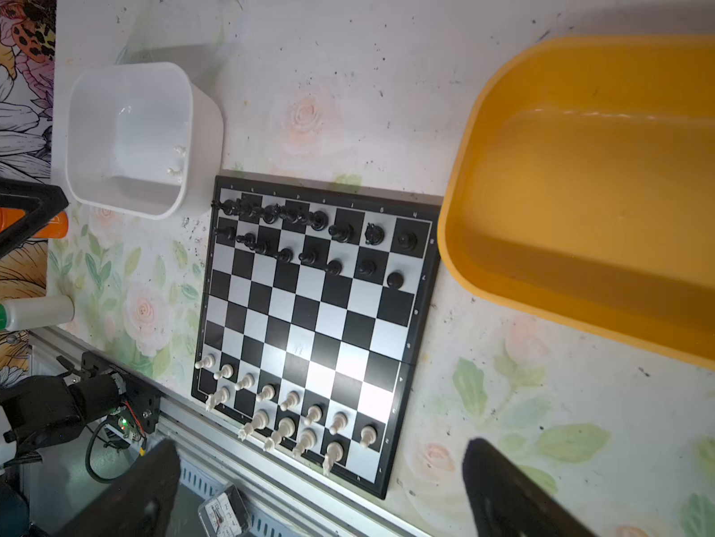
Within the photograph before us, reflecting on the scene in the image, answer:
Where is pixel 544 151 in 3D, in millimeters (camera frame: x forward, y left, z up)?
(273, -151, 89)

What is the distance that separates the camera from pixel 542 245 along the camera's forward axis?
0.275 metres

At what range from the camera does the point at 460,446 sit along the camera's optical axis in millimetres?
300

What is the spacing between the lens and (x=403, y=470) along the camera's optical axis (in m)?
0.317

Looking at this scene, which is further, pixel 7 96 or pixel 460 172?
pixel 7 96

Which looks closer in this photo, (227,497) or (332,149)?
(332,149)

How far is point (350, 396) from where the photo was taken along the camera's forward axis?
31.6 centimetres

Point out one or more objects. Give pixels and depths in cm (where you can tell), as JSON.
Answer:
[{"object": "green-capped white bottle", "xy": [28, 311], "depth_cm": 44.2}, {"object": "yellow tray", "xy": [457, 242]}]

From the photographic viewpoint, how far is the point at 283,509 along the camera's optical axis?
0.365m

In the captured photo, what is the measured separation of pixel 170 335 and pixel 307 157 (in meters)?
0.321

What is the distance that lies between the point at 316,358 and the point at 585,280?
251 mm

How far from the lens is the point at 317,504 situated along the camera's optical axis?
0.353 metres

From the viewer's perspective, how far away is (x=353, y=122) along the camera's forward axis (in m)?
0.327

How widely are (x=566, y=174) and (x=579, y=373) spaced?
0.505ft

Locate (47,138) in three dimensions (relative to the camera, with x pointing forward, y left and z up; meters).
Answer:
(0.546, 0.626, 0.248)

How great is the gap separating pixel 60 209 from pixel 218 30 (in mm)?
292

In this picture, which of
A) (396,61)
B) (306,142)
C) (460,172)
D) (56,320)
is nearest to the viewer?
(460,172)

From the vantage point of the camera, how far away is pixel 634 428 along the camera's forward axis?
0.261m
